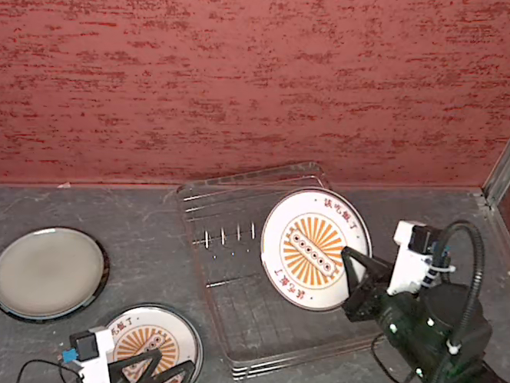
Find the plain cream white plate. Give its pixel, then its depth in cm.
(45, 274), 105.7 cm
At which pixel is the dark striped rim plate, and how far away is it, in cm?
(44, 274), 105.5 cm
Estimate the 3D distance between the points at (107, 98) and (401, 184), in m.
0.69
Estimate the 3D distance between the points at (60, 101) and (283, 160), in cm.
48.6
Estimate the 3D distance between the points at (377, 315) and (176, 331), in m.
0.39
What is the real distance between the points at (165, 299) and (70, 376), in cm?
39.3
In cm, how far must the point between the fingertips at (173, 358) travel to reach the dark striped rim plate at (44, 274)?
41.2
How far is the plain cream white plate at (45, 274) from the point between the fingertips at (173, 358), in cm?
41.2
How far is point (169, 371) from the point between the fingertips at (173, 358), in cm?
6.5
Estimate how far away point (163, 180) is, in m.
1.28
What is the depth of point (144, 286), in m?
1.08
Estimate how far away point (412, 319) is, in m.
0.67
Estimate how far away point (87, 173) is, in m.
1.26
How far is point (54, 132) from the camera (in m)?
1.17
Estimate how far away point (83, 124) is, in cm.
114.2
